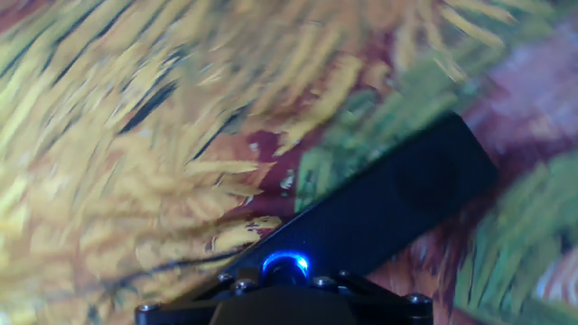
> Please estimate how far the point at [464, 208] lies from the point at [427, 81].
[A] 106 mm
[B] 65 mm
A
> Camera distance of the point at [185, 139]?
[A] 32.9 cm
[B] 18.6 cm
A
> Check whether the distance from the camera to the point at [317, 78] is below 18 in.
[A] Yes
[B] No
A
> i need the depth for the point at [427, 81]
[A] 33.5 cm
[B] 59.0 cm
A
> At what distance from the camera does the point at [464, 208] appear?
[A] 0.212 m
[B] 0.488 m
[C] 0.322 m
C
